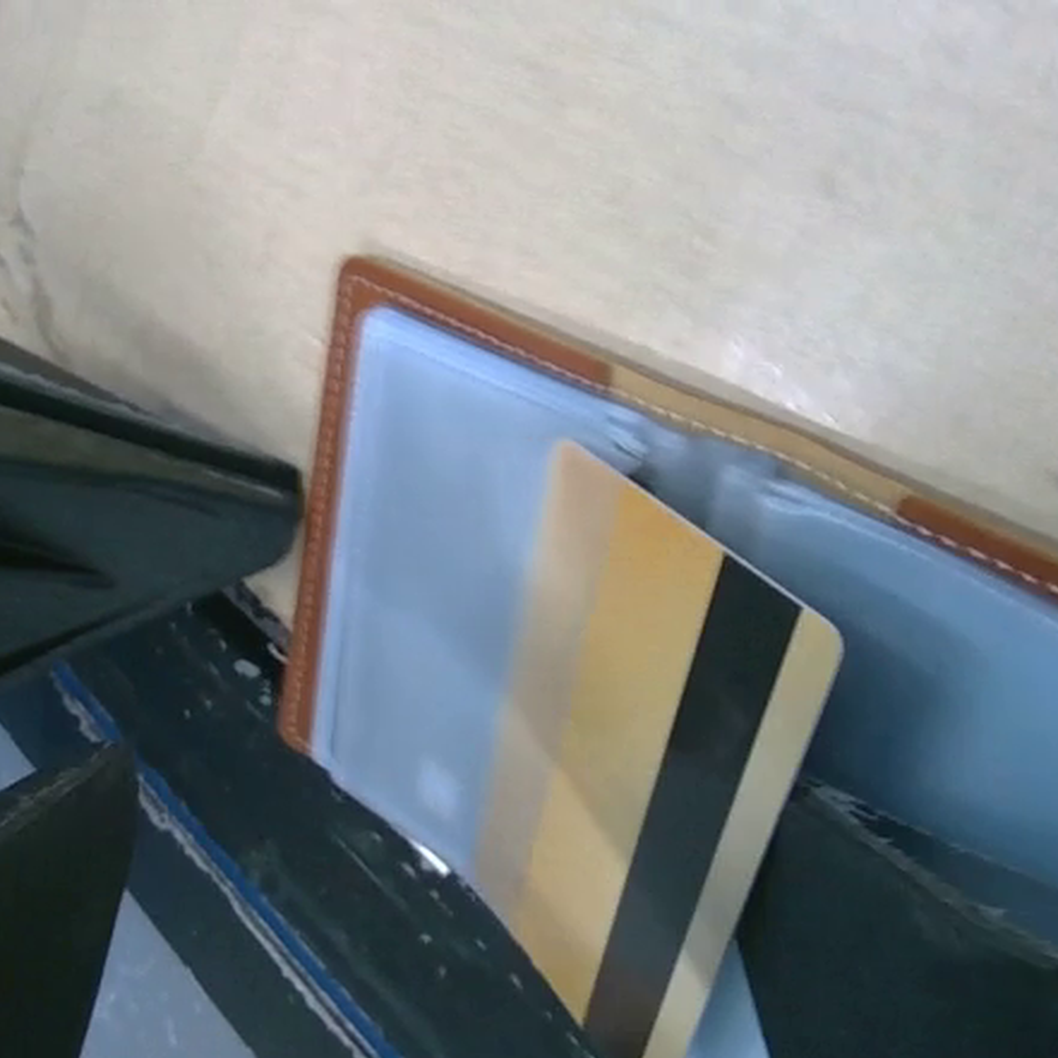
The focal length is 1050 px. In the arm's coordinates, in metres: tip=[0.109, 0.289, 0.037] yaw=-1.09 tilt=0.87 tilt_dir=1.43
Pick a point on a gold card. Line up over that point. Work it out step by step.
Gold card: at (648, 768)
Going straight down, the gripper lands at: (522, 722)
Offset right in the picture: about 0.027 m
Offset up in the picture: about 0.005 m, ignoring height (the point only appears below the landing spot because of the viewpoint)
Picture right, in the arm's axes = (cos(yaw), sin(yaw)) = (cos(-1.09), sin(-1.09)) = (0.462, -0.887)
Picture up, in the arm's axes = (-sin(yaw), cos(yaw)) = (0.887, 0.462)
Move = offset right * picture right + offset up * picture up = 0.027 * (0.462, -0.887) + 0.005 * (0.887, 0.462) = (0.017, -0.022) m
New position = tip + move = (0.109, 0.289) + (0.017, -0.022) = (0.126, 0.267) m
Length of the move = sqrt(0.017^2 + (-0.022)^2) = 0.028 m
Already lined up (within 0.02 m)? 0.028 >= 0.02, so no
